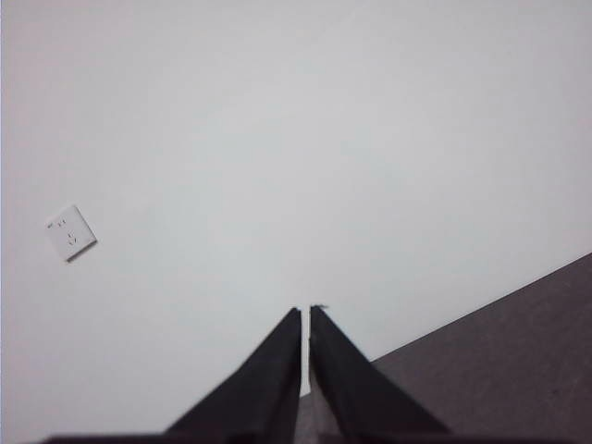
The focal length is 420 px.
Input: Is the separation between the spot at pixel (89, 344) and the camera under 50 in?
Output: Yes
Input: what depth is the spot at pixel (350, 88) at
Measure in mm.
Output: 706 mm
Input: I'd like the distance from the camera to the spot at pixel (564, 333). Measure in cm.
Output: 51.3 cm
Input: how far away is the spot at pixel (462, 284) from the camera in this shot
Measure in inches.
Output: 28.2 in
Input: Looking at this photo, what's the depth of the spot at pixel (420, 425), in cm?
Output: 6.9 cm
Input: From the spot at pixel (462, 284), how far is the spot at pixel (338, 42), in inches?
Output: 18.1 in
